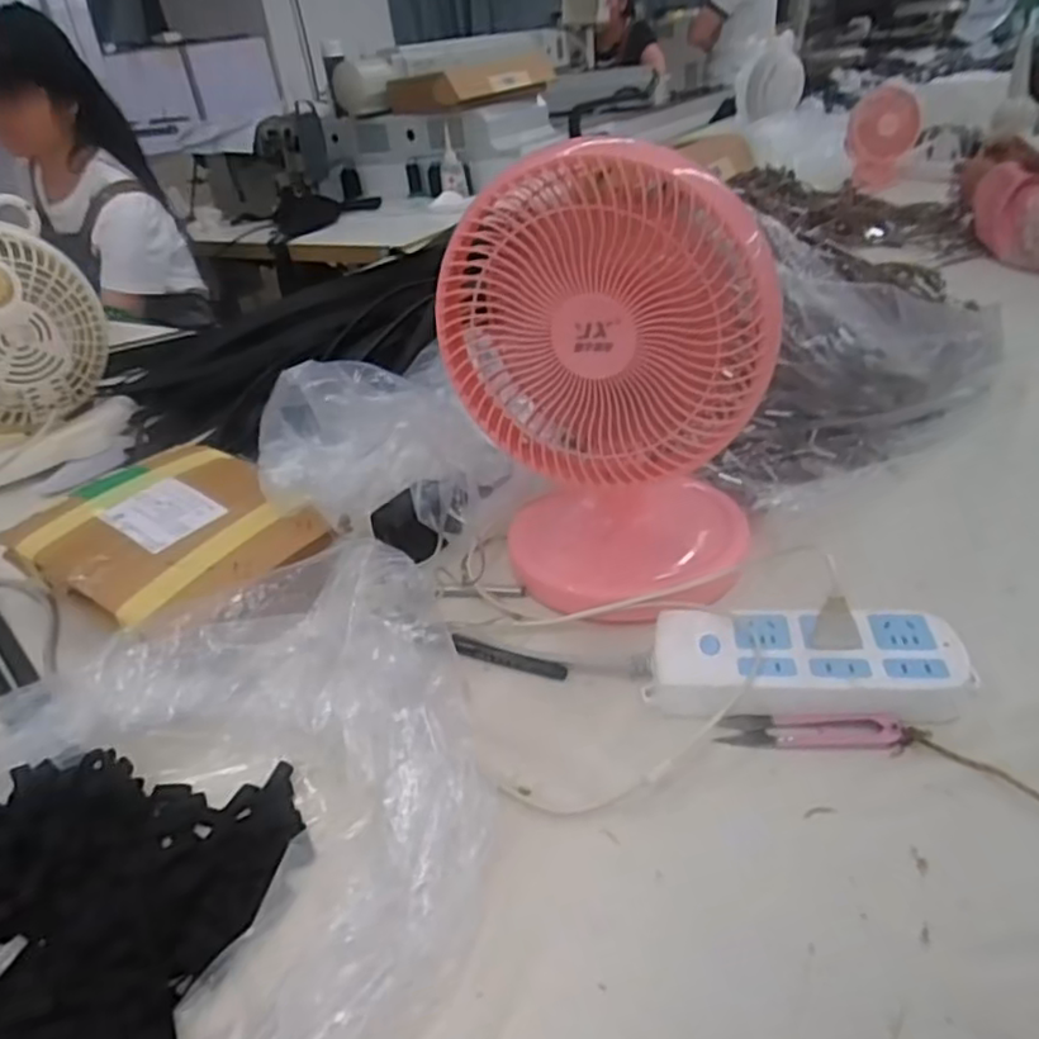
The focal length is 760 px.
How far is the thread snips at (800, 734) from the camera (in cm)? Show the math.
Edges: (720, 732), (908, 733)
Actual span ~ 11.2 cm
Span in the image = sqrt((908 - 720)**2 + (733 - 732)**2) = 188 px
Depth = focal length * actual span / span in the image = 760 * 11.2 / 188 = 45.3 cm
